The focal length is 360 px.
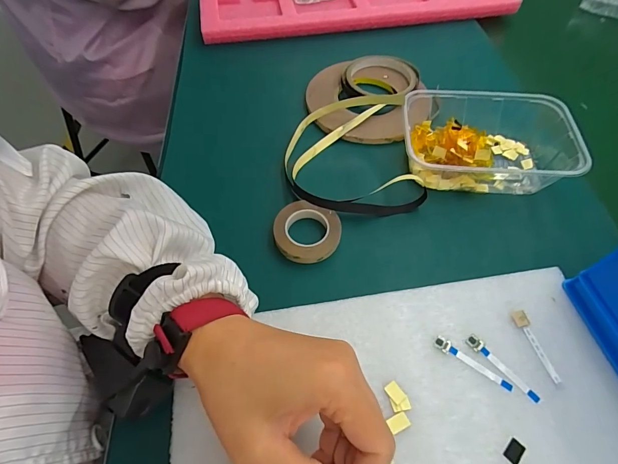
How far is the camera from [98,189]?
1.011 ft

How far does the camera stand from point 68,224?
276mm

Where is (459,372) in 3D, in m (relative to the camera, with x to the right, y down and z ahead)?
(0.112, 0.104, 0.269)

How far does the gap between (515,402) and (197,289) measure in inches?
9.32

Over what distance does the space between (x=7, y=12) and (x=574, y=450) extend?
3.621ft

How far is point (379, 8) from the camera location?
0.528m

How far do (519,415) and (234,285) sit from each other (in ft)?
0.721

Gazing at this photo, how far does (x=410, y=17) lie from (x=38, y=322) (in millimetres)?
586

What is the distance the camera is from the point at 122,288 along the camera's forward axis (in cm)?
24.0

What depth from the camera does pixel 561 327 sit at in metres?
0.289

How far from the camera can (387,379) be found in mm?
265

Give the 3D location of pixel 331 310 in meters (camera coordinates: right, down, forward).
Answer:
(0.019, 0.064, 0.294)

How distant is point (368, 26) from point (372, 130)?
0.757 feet

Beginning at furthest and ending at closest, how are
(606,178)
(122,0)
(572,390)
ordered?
(122,0) > (606,178) > (572,390)

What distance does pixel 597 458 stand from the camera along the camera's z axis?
239 mm

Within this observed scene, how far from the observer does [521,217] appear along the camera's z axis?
361 millimetres

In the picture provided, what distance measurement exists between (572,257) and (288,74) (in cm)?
39.5

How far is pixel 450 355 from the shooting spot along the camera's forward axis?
0.902ft

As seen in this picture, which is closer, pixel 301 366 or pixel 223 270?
pixel 301 366

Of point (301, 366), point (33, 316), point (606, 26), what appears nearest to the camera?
point (301, 366)

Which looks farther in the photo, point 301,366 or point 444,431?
point 444,431

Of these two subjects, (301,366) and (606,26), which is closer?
(301,366)

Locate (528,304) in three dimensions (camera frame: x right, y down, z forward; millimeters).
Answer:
(181, 60, 297)
